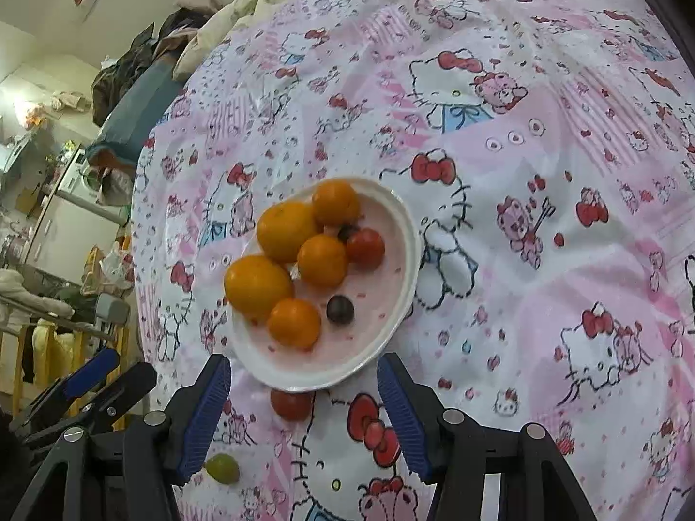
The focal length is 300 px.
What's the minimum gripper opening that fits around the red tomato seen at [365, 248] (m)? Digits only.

0.030

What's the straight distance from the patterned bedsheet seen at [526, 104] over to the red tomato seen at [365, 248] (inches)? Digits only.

7.9

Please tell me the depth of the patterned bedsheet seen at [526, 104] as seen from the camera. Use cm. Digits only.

16.6

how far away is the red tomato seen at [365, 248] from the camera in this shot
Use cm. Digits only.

22.8

